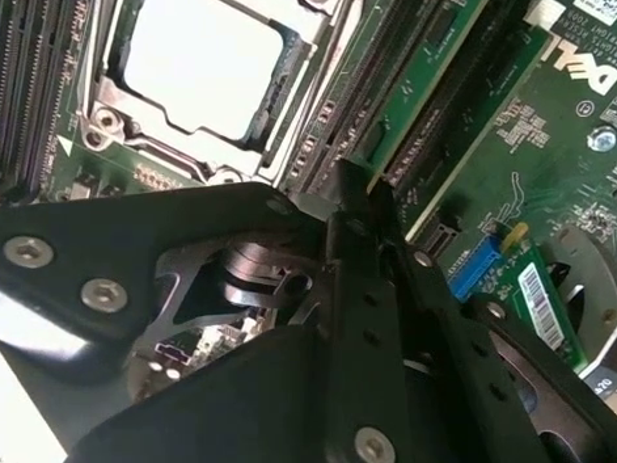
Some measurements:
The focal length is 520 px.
Input: Compute the norm of the vector from the spot at pixel (615, 33) to the spot at pixel (16, 38). Use mm. Digits only.
Output: 185
Input: From this vantage point, how far off is the spot at pixel (615, 33) in mm? Digits only.
Output: 142
Input: How distant is the spot at pixel (396, 64) from the spot at pixel (443, 318) in mm? Digits only.
Output: 86
Input: What distance is the spot at pixel (443, 318) from the camera at in mm? Digits only.
Output: 102
